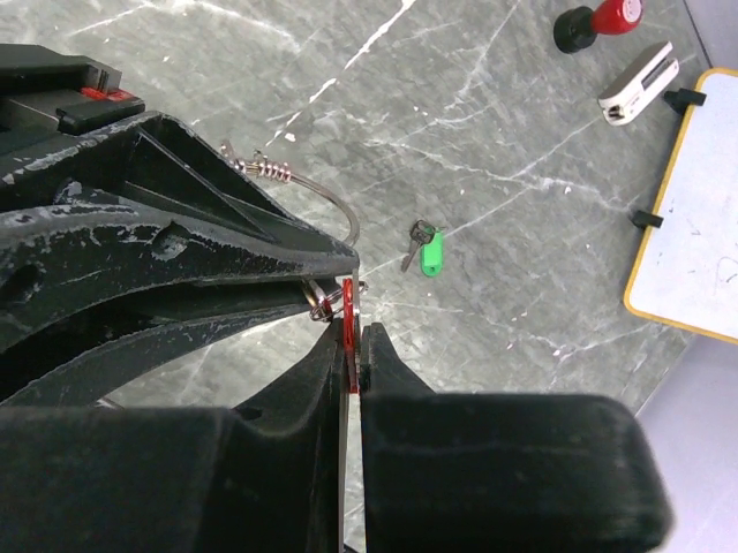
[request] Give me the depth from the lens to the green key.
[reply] It's roughly 44.8 centimeters from the lens.
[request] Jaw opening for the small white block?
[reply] Maybe 4.6 centimeters.
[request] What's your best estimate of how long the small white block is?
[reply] 9.8 centimeters or so.
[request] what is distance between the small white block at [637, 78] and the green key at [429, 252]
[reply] Close to 29.8 centimeters.
